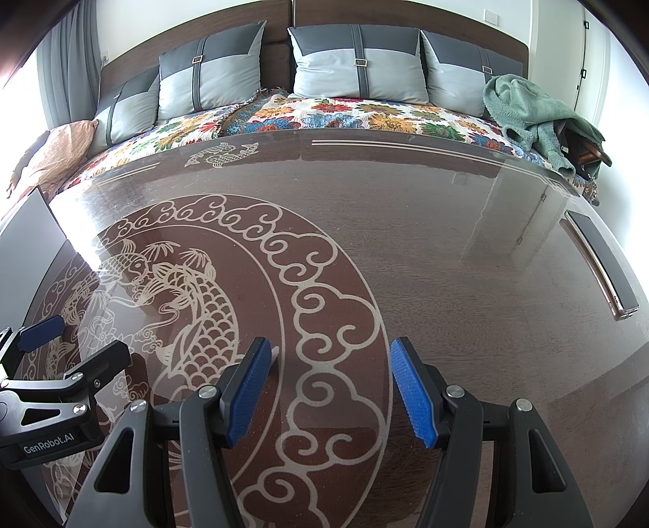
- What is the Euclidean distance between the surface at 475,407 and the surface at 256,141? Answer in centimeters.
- Around 37.7 cm.
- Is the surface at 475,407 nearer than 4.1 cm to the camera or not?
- No.
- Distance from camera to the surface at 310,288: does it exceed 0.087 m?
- Yes.
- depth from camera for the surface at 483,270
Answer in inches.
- Around 6.2 in.
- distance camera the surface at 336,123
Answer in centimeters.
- Around 56.1 cm.
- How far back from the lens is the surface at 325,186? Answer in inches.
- Around 8.7 in.
